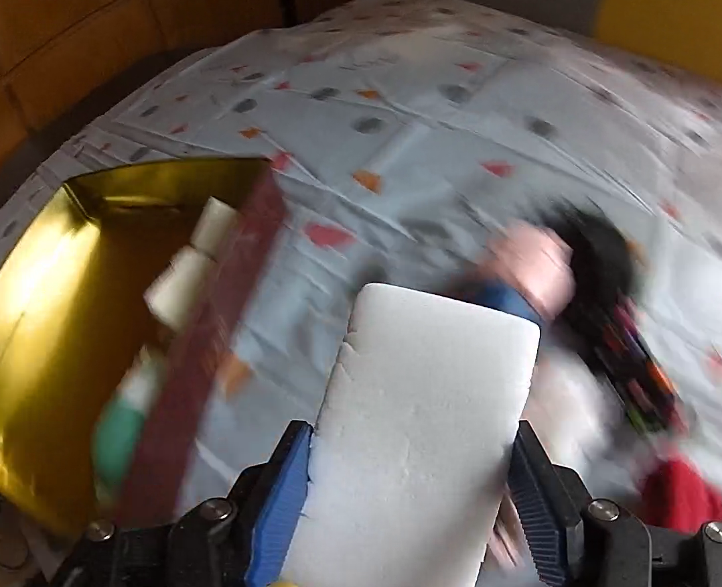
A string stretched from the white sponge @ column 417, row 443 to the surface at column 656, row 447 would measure 187 mm.
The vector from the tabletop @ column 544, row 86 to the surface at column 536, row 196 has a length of 196 mm.
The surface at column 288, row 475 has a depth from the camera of 91 mm.
